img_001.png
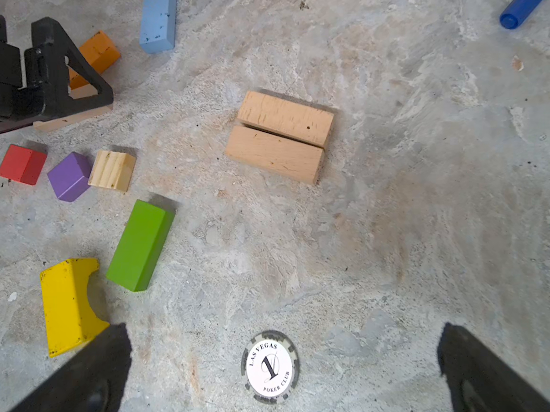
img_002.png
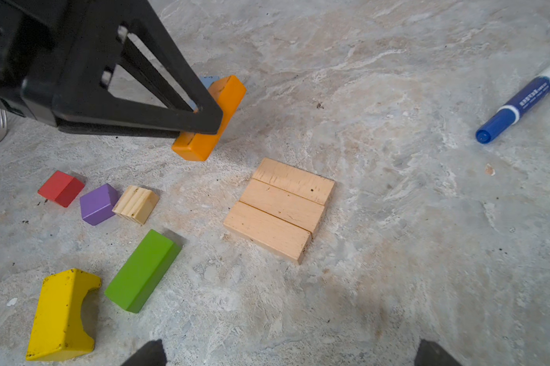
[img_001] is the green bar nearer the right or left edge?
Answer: left
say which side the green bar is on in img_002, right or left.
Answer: left
